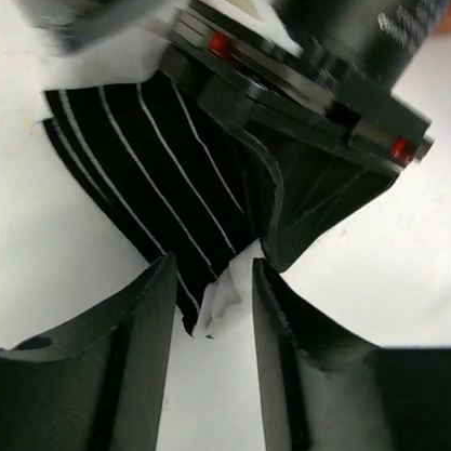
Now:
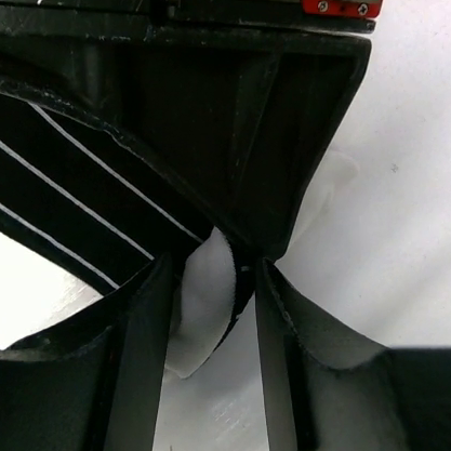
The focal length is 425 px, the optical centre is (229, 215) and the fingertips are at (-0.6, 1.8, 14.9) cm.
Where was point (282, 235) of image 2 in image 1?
[294, 259]
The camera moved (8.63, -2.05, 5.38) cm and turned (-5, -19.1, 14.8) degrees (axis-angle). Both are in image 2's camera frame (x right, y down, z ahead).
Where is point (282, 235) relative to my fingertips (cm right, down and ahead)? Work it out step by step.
Same point in image 1: (294, 259)
Lens distortion: small
Corrected for the turn = (294, 259) rotated by (5, 19.1, -14.8) degrees = (457, 185)
Disparity in x = 457 - 282 = 175 px
Pixels from centre = 457 - 229 = 228 px
Depth = (focal length * move right - pixels from centre * move ahead) / disparity = (425 * 8.63 - 228 * 5.38) / 175 = (3667.75 - 1226.64) / 175 = 2441.11 / 175 = 13.9 cm
Right of the camera = (x - centre x) * depth / focal length = (282 - 229) * 13.9 / 425 = 1.7 cm
Down from the camera = (y - centre y) * depth / focal length = (235 - 215) * 13.9 / 425 = 0.7 cm
Offset = (right, down, depth) - fingertips = (1.7, 0.7, 13.9) - (-0.6, 1.8, 14.9) = (2.3, -1.1, -1.0) cm
If I closed now, would that point be between the fingertips? maybe
